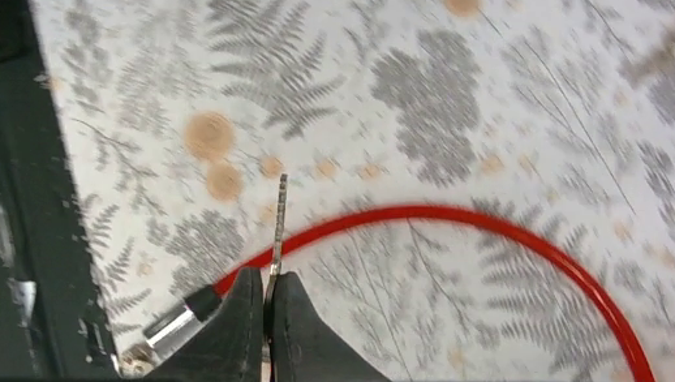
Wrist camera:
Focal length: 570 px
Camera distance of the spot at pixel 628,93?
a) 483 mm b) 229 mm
a

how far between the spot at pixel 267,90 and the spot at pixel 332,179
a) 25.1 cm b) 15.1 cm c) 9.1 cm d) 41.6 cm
c

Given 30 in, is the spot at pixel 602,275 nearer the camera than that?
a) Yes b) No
a

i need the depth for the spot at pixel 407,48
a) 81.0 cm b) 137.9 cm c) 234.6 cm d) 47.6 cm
d

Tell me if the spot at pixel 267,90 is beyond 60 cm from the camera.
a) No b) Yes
a

